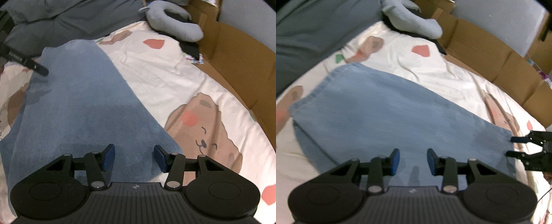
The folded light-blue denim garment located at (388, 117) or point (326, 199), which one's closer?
point (326, 199)
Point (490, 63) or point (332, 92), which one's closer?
point (332, 92)
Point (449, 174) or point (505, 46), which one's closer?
point (449, 174)
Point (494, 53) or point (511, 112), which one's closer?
point (511, 112)
